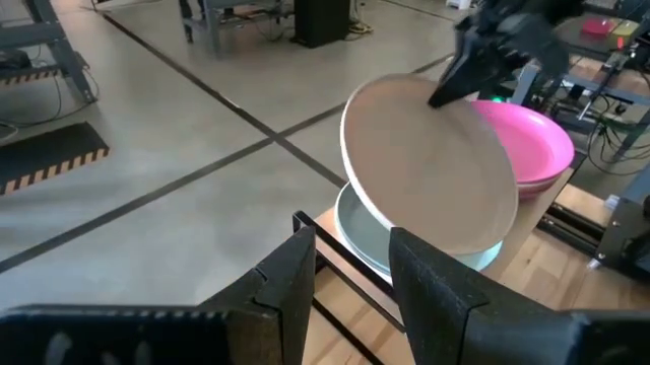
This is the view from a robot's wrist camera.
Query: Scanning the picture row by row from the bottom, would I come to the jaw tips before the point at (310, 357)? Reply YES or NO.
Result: NO.
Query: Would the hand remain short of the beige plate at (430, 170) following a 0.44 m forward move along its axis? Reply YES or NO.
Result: NO
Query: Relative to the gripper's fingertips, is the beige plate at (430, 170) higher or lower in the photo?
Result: The beige plate at (430, 170) is higher in the photo.
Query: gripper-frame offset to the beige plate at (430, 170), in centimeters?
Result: Move 8.8 cm right, 3.9 cm down and 20.5 cm forward.
